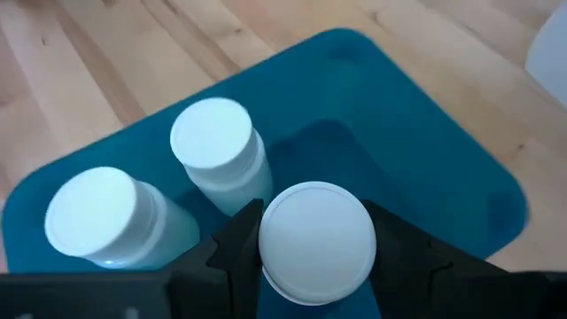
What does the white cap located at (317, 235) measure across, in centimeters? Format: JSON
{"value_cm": 3.3}

